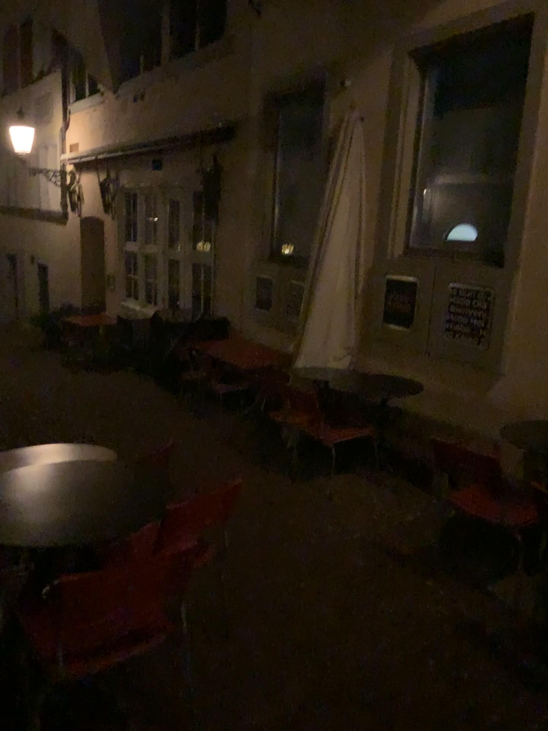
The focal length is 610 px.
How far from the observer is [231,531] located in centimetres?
373

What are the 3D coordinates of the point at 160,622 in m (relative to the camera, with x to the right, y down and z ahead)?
(-0.37, 0.86, 1.98)

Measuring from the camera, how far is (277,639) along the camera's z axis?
2664 mm

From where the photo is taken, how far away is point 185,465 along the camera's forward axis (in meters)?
4.70

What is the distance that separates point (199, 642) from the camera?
104 inches

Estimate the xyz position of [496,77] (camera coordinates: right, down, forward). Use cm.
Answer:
(156, -195, 423)

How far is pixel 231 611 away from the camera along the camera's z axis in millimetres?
2891

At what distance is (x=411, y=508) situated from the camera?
402cm

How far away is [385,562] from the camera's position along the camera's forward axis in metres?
3.33

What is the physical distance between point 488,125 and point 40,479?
12.5ft

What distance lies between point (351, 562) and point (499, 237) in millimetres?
2439

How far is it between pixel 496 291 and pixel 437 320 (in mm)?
590

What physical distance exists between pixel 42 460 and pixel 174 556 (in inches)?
44.2

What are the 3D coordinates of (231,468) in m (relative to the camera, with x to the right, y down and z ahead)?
(-0.32, 0.86, 4.69)

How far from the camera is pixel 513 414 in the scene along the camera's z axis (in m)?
4.12

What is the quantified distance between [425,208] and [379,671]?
3598 millimetres

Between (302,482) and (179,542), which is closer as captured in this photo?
(179,542)

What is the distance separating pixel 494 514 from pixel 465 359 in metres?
1.79

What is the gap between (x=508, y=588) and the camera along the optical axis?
2982 millimetres
